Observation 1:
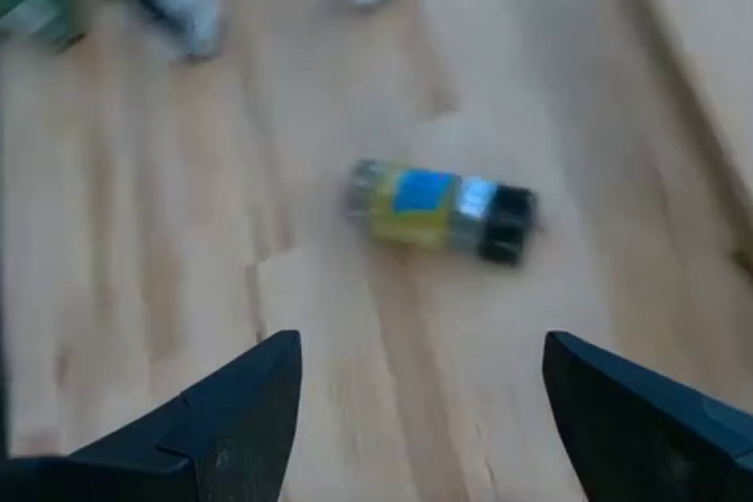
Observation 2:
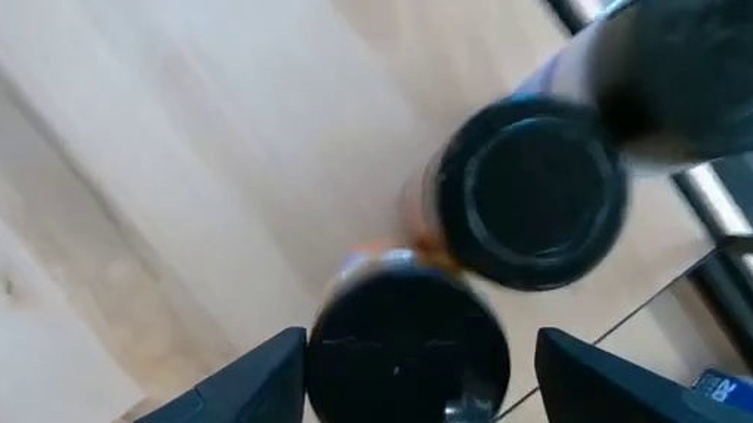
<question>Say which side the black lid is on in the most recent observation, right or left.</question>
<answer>Right.</answer>
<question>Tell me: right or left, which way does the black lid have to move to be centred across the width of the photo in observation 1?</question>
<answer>Left.</answer>
